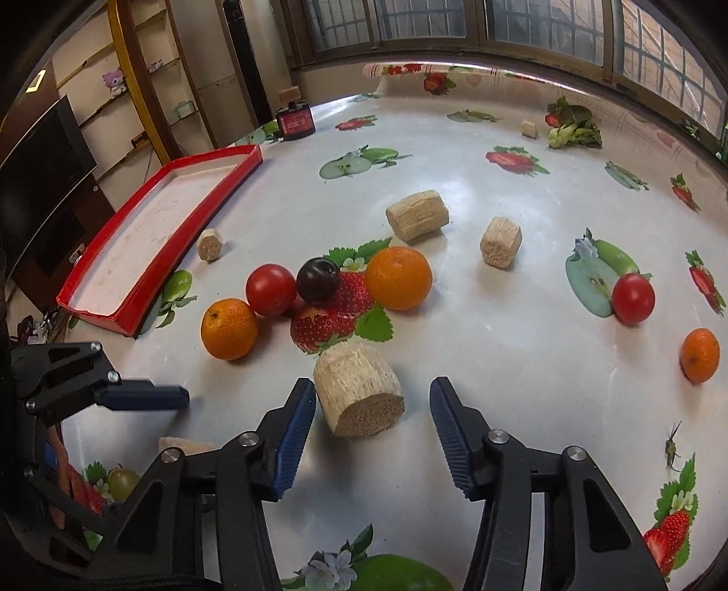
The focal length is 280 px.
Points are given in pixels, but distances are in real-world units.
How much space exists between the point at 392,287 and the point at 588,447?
0.432 ft

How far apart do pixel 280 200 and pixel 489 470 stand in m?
0.278

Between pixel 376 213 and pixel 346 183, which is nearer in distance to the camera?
pixel 376 213

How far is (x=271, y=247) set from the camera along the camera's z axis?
0.210m

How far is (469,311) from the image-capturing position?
150 mm

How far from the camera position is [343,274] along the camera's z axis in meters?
0.180

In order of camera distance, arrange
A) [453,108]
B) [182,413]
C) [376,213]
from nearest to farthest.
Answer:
[182,413] < [376,213] < [453,108]

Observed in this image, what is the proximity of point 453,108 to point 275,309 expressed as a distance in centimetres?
50.0

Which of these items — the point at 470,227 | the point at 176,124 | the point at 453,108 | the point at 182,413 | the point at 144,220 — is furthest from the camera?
the point at 176,124

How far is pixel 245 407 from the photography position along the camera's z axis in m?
0.134

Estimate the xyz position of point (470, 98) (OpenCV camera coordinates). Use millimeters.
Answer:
(196, -426, 408)

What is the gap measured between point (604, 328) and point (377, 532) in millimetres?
167

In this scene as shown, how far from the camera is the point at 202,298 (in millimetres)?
189

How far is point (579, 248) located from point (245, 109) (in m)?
2.427

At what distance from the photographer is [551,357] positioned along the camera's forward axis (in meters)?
0.126

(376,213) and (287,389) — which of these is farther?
(376,213)

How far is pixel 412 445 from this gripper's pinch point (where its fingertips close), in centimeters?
3.2

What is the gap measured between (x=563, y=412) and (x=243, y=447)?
0.138 metres

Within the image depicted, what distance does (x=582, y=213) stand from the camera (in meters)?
0.190

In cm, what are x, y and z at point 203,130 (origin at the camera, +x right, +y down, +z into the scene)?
(-124.1, -134.8, 145.5)

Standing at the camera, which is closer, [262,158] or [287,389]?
[287,389]

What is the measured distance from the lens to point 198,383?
146 mm

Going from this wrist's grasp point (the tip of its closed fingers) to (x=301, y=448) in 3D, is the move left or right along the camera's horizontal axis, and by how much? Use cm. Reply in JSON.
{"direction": "left", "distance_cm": 2.7}

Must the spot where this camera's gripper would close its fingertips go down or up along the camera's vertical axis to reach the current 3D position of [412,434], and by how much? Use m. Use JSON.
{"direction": "down", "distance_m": 0.018}

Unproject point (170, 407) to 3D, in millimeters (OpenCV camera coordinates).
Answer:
(-113, 53, 121)

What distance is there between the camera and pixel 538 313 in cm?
14.2

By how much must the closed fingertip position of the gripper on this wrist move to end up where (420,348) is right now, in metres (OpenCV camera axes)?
(0.024, -0.018, 0.013)
